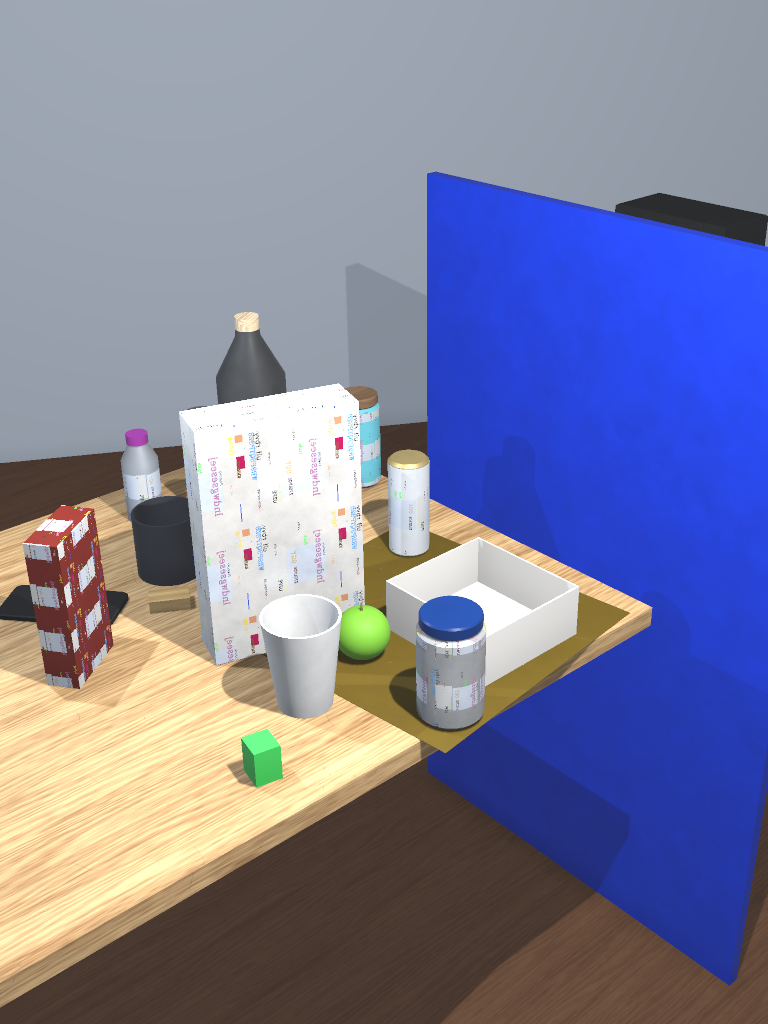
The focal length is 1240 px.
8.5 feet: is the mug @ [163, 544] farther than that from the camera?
no
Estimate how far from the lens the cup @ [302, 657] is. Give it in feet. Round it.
4 feet
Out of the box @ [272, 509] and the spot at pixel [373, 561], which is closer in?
the box @ [272, 509]
